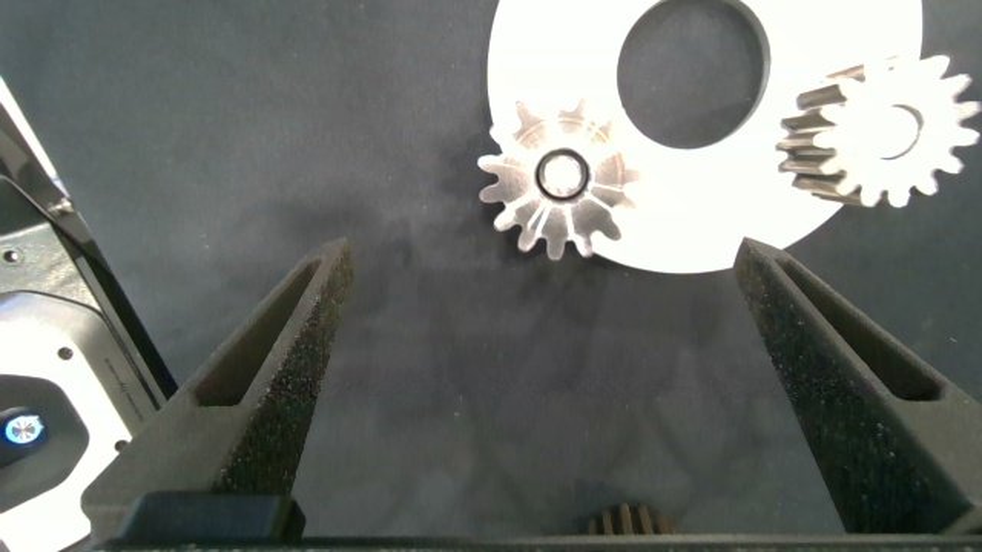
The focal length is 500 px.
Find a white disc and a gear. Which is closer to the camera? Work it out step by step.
White disc: at (714, 197), depth ~ 17.3 cm
Gear: at (878, 132), depth ~ 13.7 cm
Comparison: 13.7 < 17.3
Closer: gear
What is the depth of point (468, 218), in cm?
18.9
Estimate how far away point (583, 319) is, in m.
0.19
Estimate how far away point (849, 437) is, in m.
0.08
